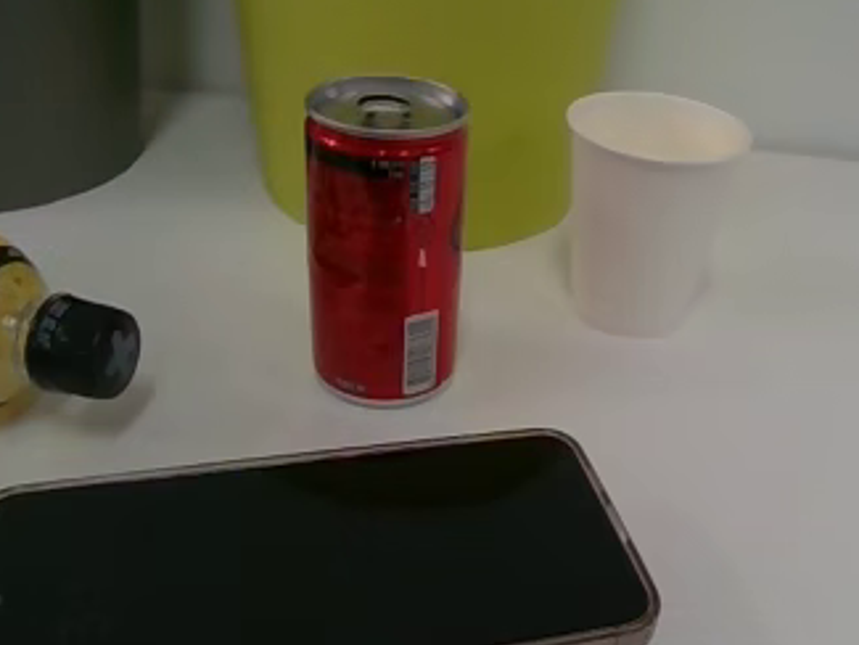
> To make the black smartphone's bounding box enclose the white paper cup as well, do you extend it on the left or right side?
right
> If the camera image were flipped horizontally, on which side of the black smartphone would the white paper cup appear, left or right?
left
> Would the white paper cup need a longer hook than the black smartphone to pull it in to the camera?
yes
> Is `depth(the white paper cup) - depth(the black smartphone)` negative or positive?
positive
